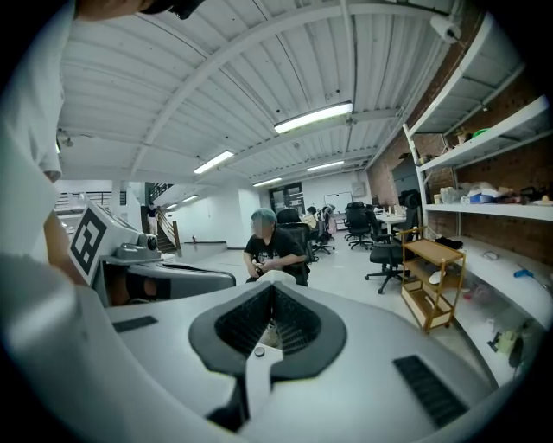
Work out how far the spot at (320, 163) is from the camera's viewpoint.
4.14 meters
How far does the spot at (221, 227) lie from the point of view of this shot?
5.04 meters
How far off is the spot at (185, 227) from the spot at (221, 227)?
2.11 meters
